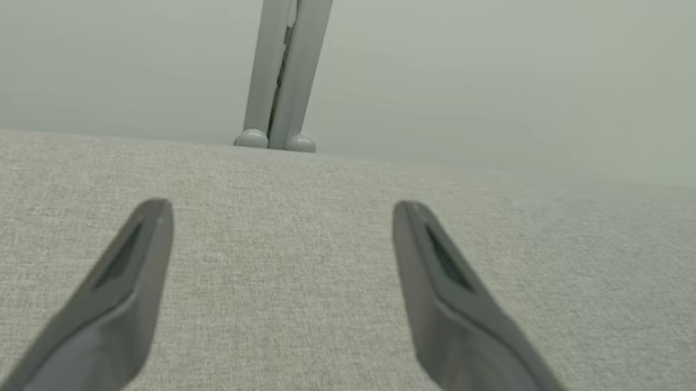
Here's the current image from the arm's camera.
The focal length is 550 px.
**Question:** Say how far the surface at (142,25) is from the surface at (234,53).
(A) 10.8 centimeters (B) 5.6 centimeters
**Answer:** A

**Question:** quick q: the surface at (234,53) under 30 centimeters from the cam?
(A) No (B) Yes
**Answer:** A

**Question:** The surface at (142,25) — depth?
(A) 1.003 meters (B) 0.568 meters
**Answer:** B

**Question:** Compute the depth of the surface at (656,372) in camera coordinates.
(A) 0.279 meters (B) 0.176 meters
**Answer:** A

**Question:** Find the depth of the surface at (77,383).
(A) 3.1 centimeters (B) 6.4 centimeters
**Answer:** B

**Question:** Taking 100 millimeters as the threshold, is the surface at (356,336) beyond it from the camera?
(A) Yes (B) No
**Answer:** A

